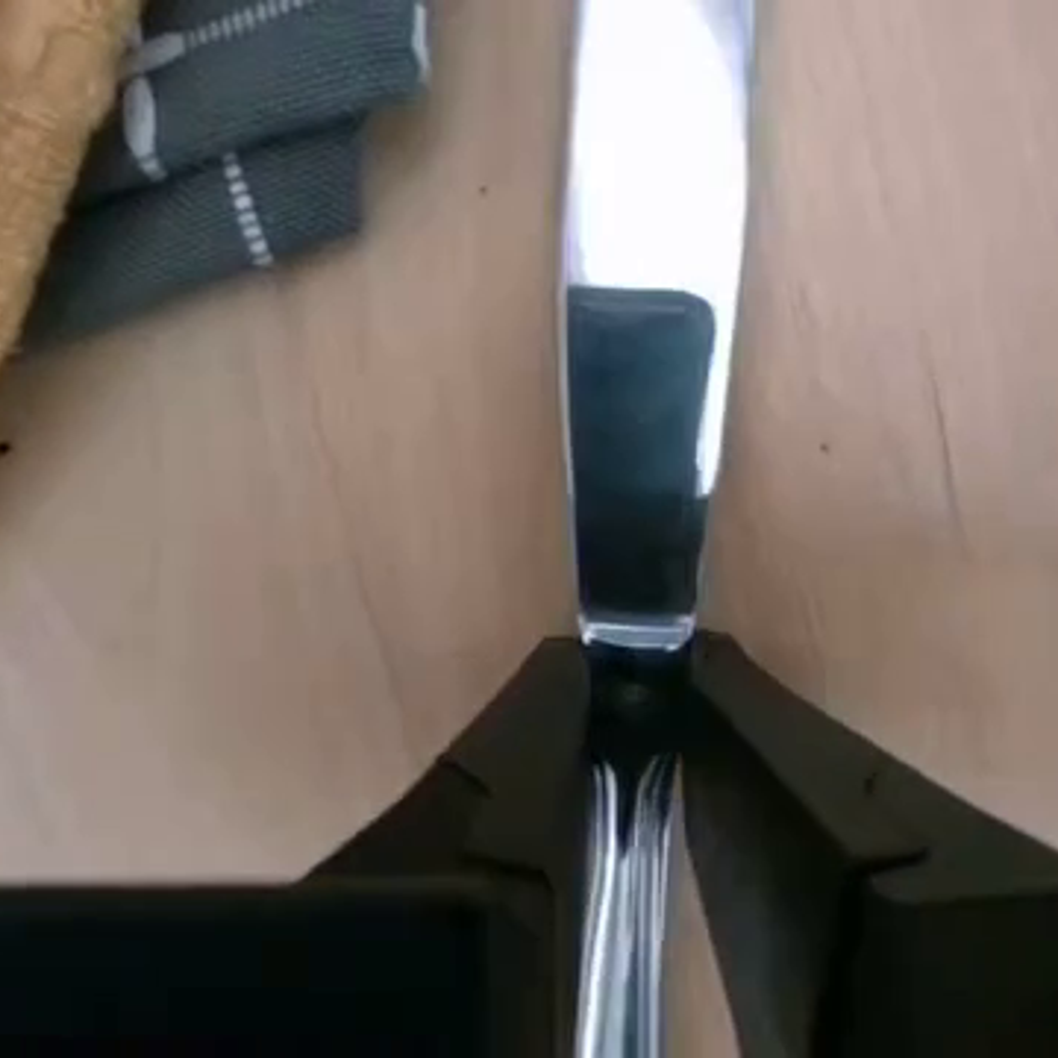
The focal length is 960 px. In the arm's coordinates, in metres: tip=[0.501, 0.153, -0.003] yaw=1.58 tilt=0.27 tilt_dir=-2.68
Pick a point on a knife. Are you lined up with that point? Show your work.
Knife: pixel (636, 442)
Going straight down, the gripper lands at: (636, 692)
Offset right in the picture ≈ -0.001 m
Offset up in the picture ≈ 0.028 m
Picture right, in the arm's axes = (cos(yaw), sin(yaw)) = (cos(1.58), sin(1.58)) = (-0.009, 1.000)
Picture up, in the arm's axes = (-sin(yaw), cos(yaw)) = (-1.000, -0.009)
Move = offset right × picture right + offset up × picture up = -0.001 × (-0.009, 1.000) + 0.028 × (-1.000, -0.009) = (-0.028, -0.001) m
Target = tip + move = (0.501, 0.153) + (-0.028, -0.001) = (0.473, 0.152) m
Distance to move = √((-0.028)² + (-0.001)²) = 0.028 m
Lined up (within 0.02 m)? 0.028 ≥ 0.02, so no
